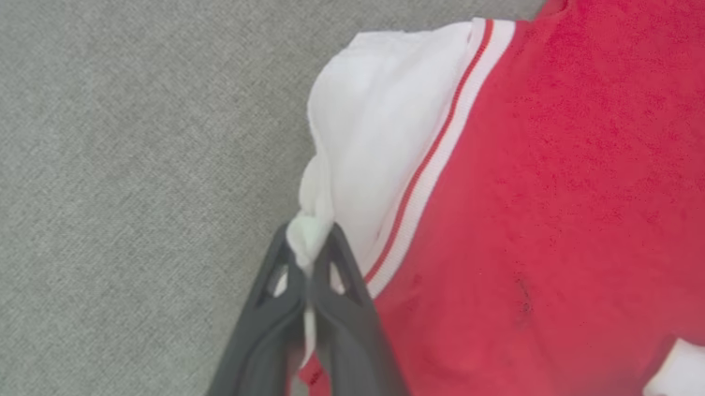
1. From this vantage point, how far off is the surface at (437,371)? A rough figure will do. Don't use digits.
eighteen centimetres
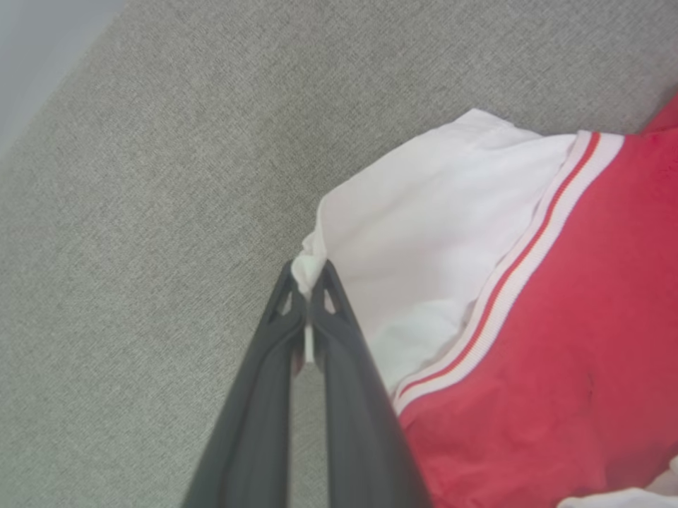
2. From this vantage point, how far off is the surface at (405,339)? A rough figure will do. Don't use digits.
sixteen centimetres
